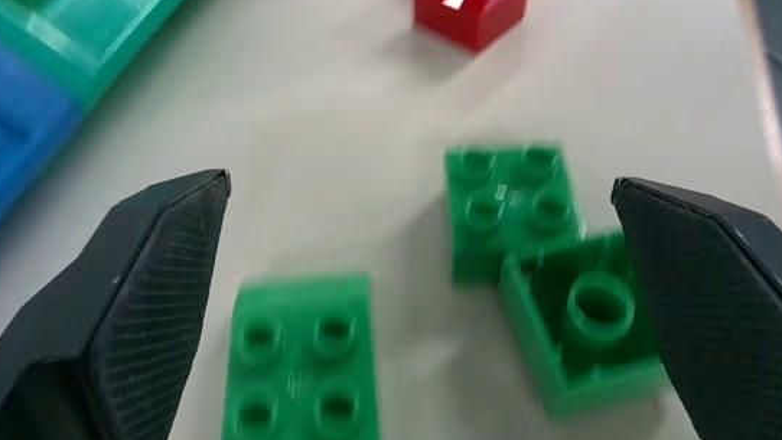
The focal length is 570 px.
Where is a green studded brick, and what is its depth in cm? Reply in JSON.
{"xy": [512, 198], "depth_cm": 14.2}
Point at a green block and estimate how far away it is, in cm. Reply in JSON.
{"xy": [300, 421], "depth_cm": 10.6}
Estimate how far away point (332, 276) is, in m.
0.14
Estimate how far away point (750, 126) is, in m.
0.17
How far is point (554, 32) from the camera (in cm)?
20.5
